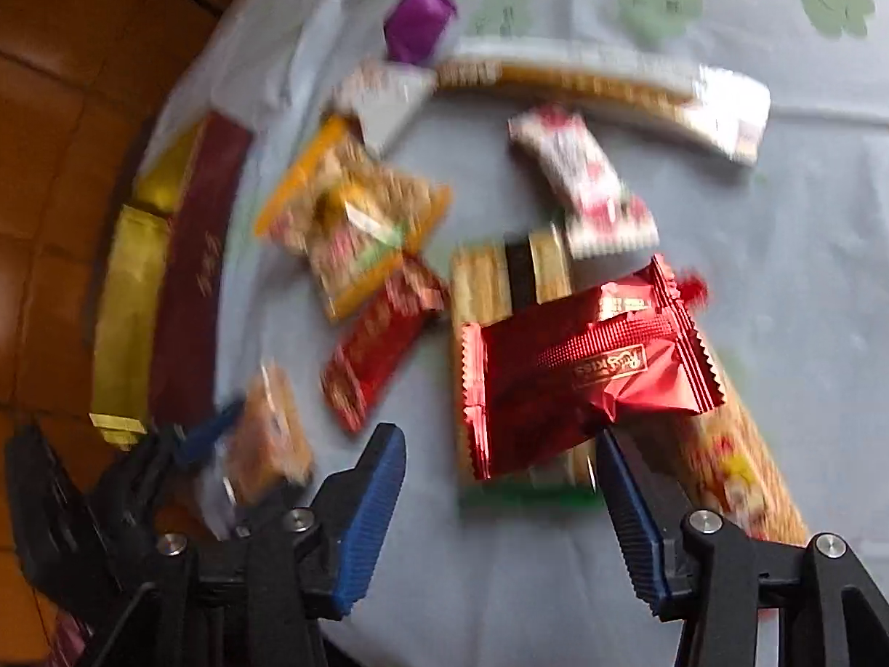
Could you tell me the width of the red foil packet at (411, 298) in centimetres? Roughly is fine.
3 cm.
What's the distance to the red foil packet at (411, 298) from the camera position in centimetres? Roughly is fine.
18 cm.
